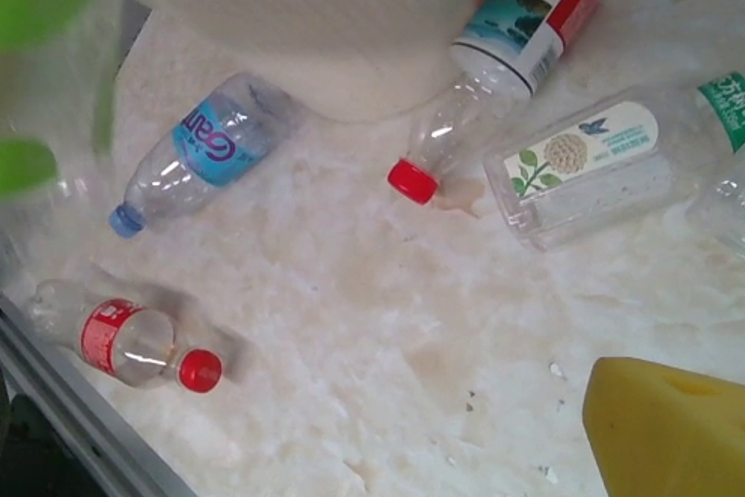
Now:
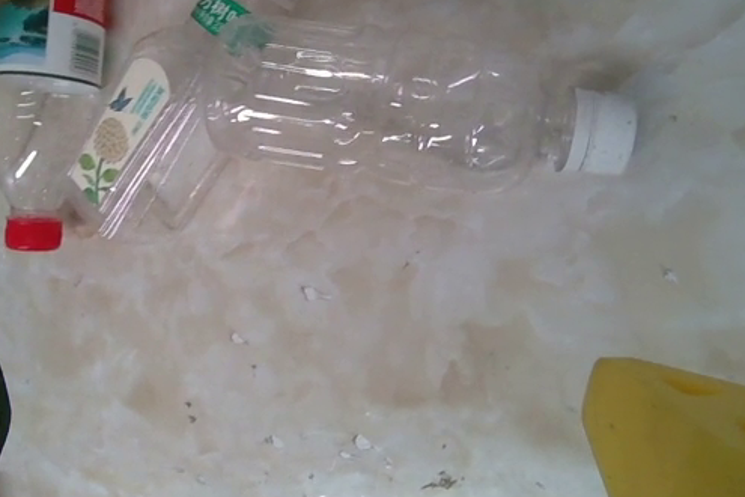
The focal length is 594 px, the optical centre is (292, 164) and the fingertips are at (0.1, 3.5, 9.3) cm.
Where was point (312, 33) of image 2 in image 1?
out of view
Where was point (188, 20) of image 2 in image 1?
[695, 93]
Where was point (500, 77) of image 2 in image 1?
out of view
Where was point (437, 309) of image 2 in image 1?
out of view
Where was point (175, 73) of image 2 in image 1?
[666, 131]
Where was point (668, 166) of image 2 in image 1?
out of view
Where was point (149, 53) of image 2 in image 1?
[648, 103]
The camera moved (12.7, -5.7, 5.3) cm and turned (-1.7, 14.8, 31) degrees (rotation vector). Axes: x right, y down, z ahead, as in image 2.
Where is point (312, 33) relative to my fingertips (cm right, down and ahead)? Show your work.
Same point in image 1: out of view, so can't triangulate
Depth: about 24.1 cm
Right of the camera = (x - centre x) * depth / focal length = (312 - 292) * 24.1 / 594 = 0.8 cm
Down from the camera = (y - centre y) * depth / focal length = (33 - 164) * 24.1 / 594 = -5.3 cm
From the fingertips = (right, down, depth) - fingertips = (0.8, -5.3, 24.1) - (0.1, 3.5, 9.3) = (0.7, -8.8, 14.8) cm
Is that point where the fingertips would close? no
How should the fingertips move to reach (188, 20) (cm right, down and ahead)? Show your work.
Same point in image 1: (695, 93)
Lens distortion: small
With the camera's turn undone = (695, 93) rotated by (1.7, -14.8, -31) degrees = (425, -55)
Parallax in x = 425 - 188 = 237 px
Pixels from centre = 425 - 292 = 133 px
Depth = (focal length * move right - pixels from centre * move ahead) / parallax = (594 * 12.7 - 133 * 5.3) / 237 = (7543.8 - 704.9) / 237 = 6838.9 / 237 = 28.9 cm
Right of the camera = (x - centre x) * depth / focal length = (188 - 292) * 28.9 / 594 = -5.1 cm
Down from the camera = (y - centre y) * depth / focal length = (20 - 164) * 28.9 / 594 = -7.0 cm
From the fingertips = (right, down, depth) - fingertips = (-5.1, -7.0, 28.9) - (0.1, 3.5, 9.3) = (-5.2, -10.5, 19.6) cm
Is that point where the fingertips would close? no
